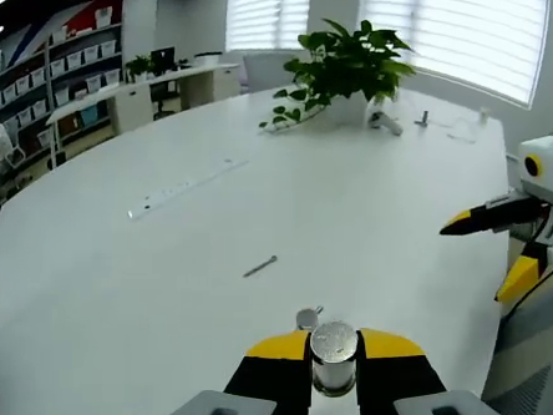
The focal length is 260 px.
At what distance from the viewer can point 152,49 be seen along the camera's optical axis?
4.121 m

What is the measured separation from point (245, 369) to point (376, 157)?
0.631m

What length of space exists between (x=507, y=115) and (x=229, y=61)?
3.800 meters

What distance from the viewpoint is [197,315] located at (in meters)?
0.285

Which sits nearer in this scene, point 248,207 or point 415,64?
point 248,207

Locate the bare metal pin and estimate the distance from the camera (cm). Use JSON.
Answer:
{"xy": [334, 358], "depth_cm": 9.0}

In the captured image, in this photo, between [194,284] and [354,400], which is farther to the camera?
[194,284]

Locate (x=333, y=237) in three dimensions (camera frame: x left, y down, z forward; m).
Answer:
(-0.084, 0.045, 0.387)

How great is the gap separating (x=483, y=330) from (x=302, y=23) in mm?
3364

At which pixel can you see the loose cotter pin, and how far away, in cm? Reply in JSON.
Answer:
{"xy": [262, 266], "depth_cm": 34.7}

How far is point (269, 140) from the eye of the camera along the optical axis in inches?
27.97

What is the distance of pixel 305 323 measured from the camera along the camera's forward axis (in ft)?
0.679

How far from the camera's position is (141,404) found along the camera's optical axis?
7.49 inches

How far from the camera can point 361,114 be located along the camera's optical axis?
833 mm

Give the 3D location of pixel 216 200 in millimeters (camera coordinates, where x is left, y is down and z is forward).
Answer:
(112, -14, 478)

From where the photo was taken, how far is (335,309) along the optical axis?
0.935 feet

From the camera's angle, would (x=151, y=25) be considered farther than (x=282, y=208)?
Yes

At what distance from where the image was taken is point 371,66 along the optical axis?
69.7 cm

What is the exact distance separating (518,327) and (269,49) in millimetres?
3745
